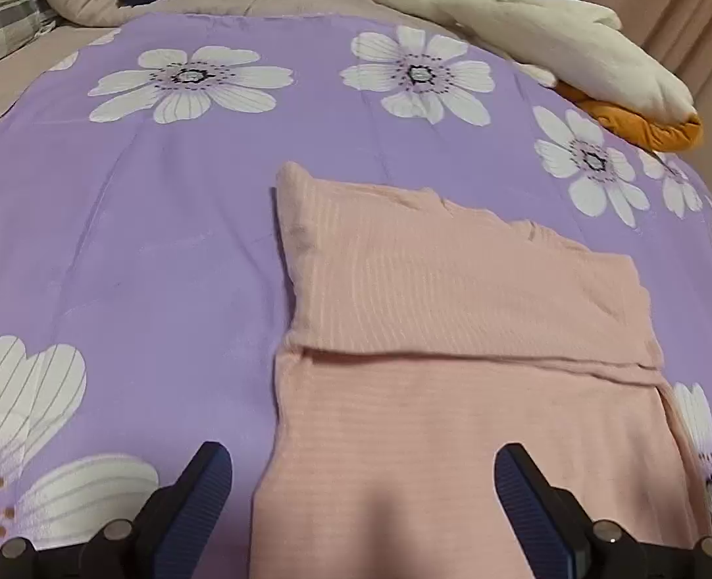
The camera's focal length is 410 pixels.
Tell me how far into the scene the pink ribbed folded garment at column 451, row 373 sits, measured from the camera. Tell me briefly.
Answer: Approximately 238 mm.
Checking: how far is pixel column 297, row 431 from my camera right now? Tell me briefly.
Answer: Looks like 188 mm.
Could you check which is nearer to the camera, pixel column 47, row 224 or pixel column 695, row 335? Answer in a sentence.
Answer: It's pixel column 47, row 224.
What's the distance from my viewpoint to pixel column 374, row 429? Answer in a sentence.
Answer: Pixel column 374, row 429 sits about 201 mm away.
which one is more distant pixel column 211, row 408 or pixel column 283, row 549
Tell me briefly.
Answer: Farther: pixel column 211, row 408
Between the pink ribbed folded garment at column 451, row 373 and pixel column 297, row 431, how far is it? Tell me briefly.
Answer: Somewhere around 103 mm.
